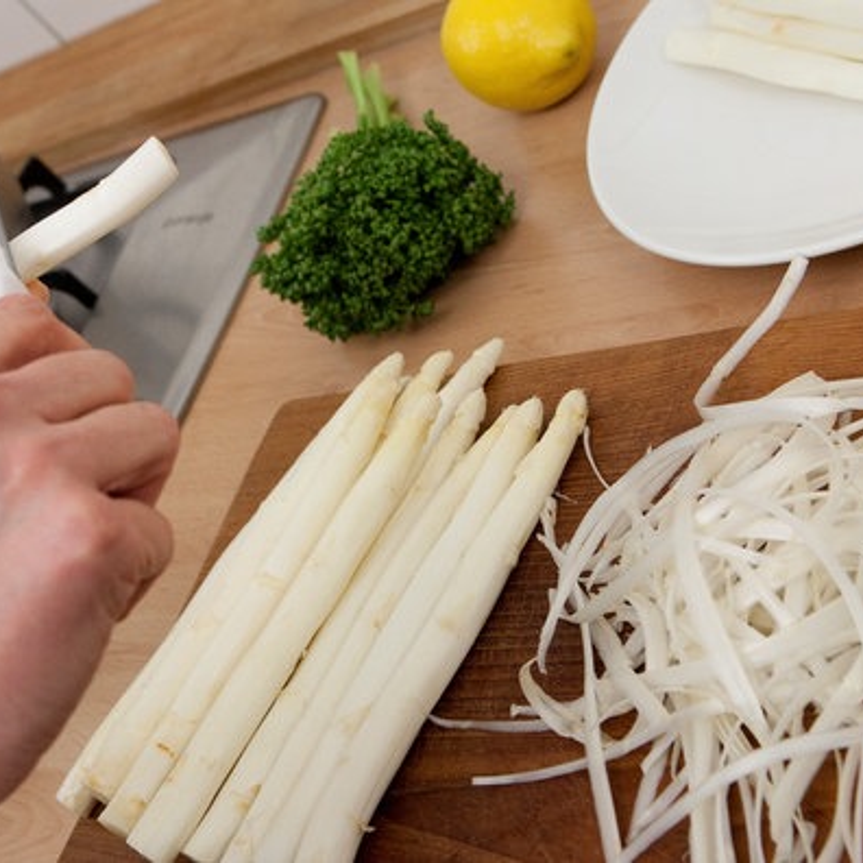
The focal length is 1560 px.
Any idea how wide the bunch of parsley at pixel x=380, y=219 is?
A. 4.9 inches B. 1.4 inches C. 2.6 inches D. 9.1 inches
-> A
